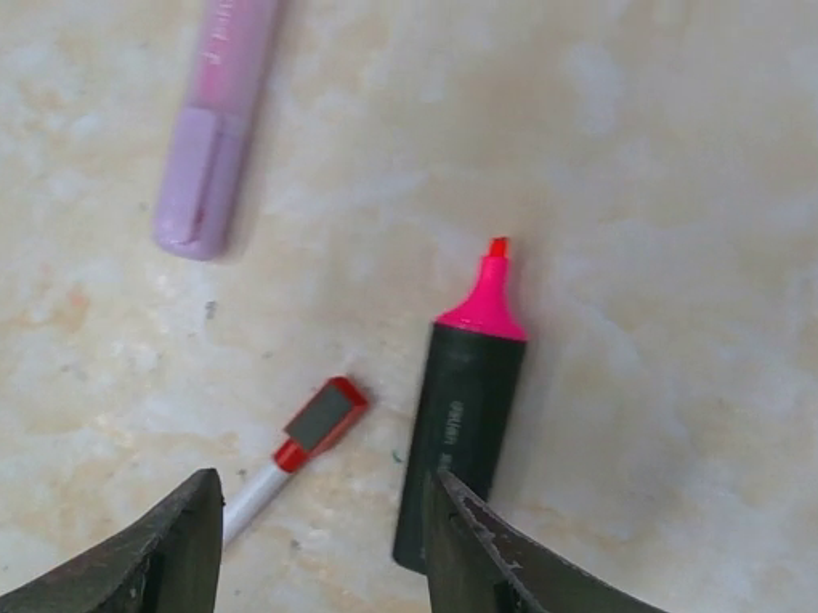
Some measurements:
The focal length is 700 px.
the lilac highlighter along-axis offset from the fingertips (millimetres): 115
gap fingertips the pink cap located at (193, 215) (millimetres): 108
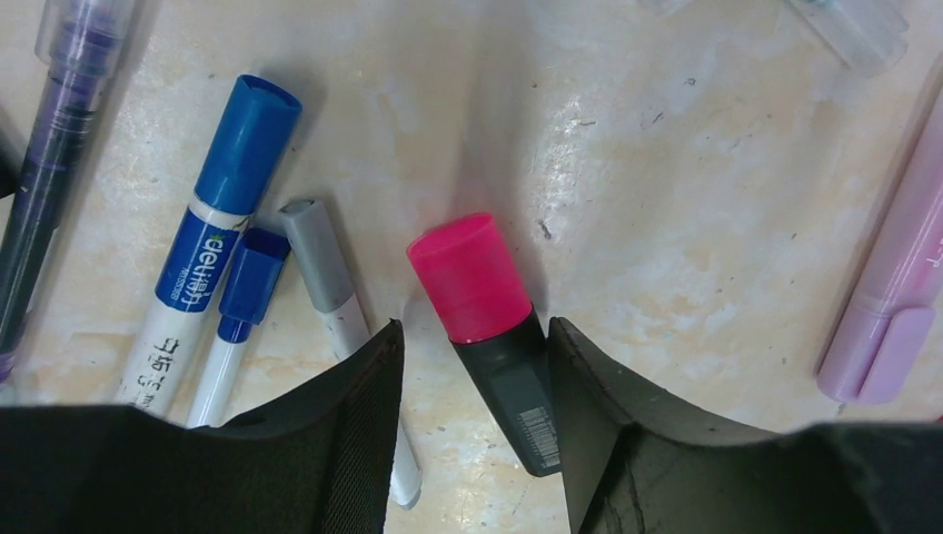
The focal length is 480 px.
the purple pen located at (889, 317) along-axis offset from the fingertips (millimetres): 7
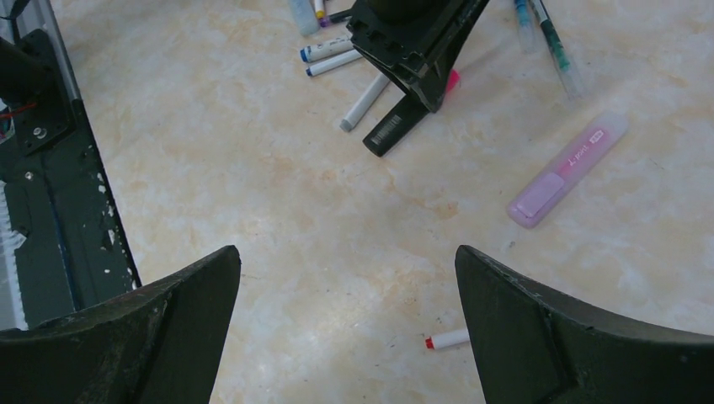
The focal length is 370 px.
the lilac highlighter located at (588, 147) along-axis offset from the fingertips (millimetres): 137
